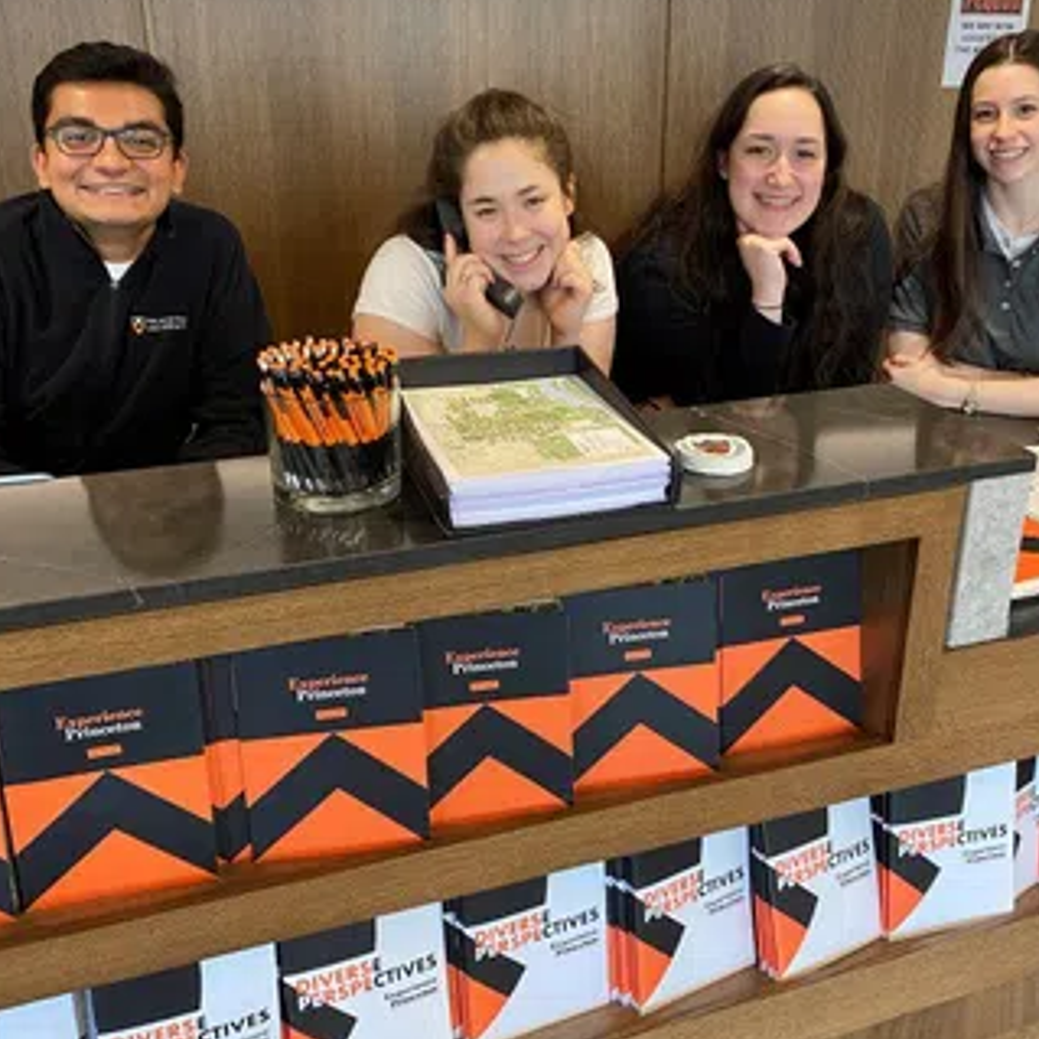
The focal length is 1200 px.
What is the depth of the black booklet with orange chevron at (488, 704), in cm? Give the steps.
Opposite edges: (494, 611), (505, 820)
True size ≈ 20.7 cm
Size in pixels = √((505 − 494)² + (820 − 611)²) = 209 px
Depth = focal length × true size / size in pixels = 1200 × 20.7 / 209 = 118.9 cm
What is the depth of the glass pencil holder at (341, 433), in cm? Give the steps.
Opposite edges: (367, 351), (366, 510)
True size ≈ 14.0 cm
Size in pixels = √((367 − 366)² + (510 − 351)²) = 159 px
Depth = focal length × true size / size in pixels = 1200 × 14.0 / 159 = 105.7 cm
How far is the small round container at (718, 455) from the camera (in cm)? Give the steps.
Opposite edges: (675, 454), (754, 454)
True size ≈ 7.7 cm
Size in pixels = 754 − 675 = 79 px
Depth = focal length × true size / size in pixels = 1200 × 7.7 / 79 = 117.0 cm
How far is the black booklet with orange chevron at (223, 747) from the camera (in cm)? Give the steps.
Opposite edges: (213, 657), (235, 864)
True size ≈ 19.1 cm
Size in pixels = √((235 − 213)² + (864 − 657)²) = 208 px
Depth = focal length × true size / size in pixels = 1200 × 19.1 / 208 = 110.2 cm
